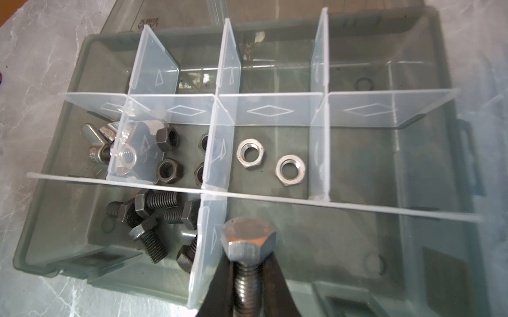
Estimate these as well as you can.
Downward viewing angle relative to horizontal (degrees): 75
